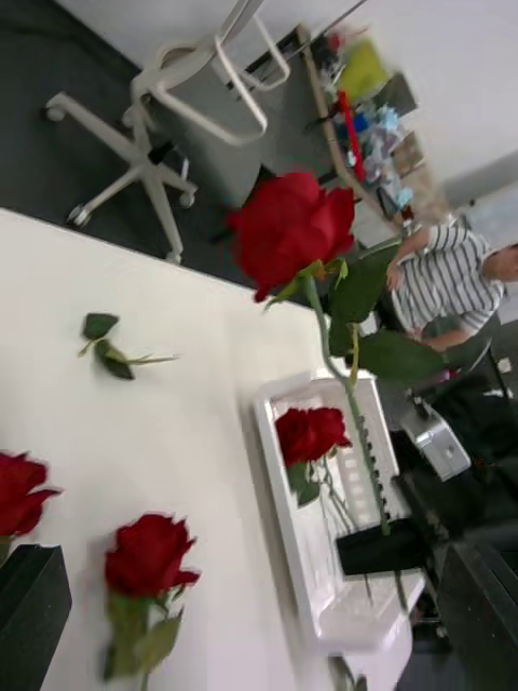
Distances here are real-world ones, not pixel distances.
The spot at pixel (151, 118) from the spot at pixel (270, 329), distance? Round it. Don't use digits.
Answer:
eighty-nine centimetres
Are the camera and the spot at pixel (397, 188) separated by more than 420 centimetres? Answer yes or no.
Answer:
no
How far away from the viewer does the spot at pixel (270, 329) sit? Round it. Don't use digits.
Answer:
seventy-seven centimetres
what depth is the spot at pixel (151, 118) at
Round it. Don't use digits.
Answer:
one hundred twenty-six centimetres
Distance, the spot at pixel (274, 96) to the spot at pixel (155, 425)? Round it. Don't use digits.
Answer:
two hundred thirty-five centimetres
distance from camera to the spot at pixel (86, 353)? Round it. Don't use digits.
Answer:
forty-four centimetres
So how far is the spot at pixel (86, 353) from the spot at pixel (251, 181)? Round it. Don't use digits.
Answer:
one hundred twenty-three centimetres
